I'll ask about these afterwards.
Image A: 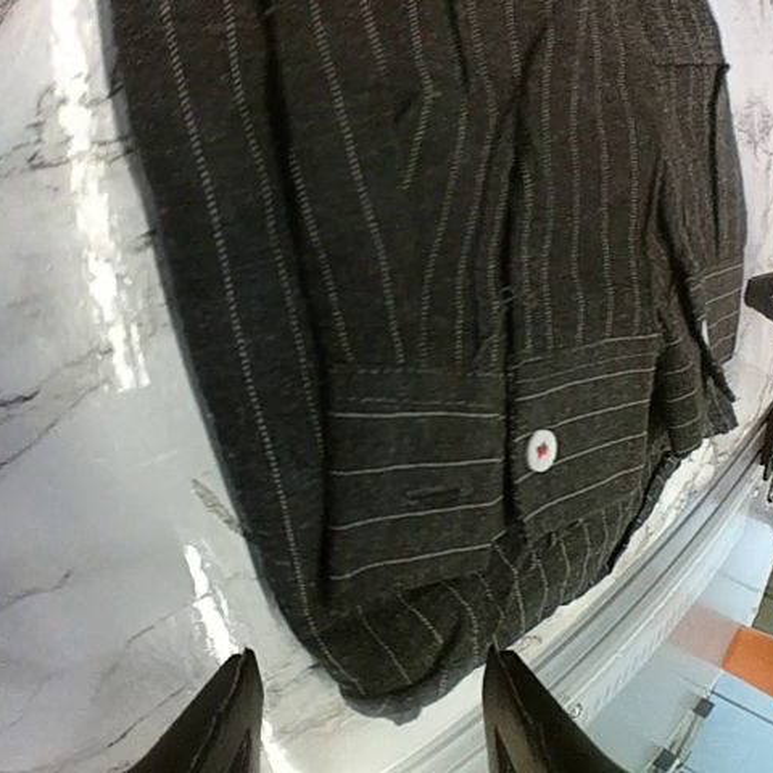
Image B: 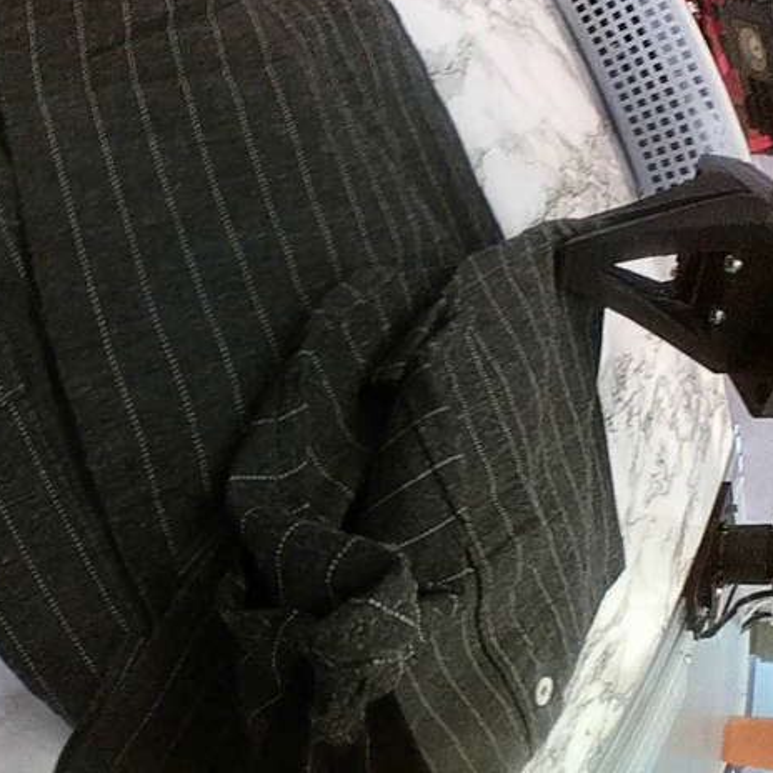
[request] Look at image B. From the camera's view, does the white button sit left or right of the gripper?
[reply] right
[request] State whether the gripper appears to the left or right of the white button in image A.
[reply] left
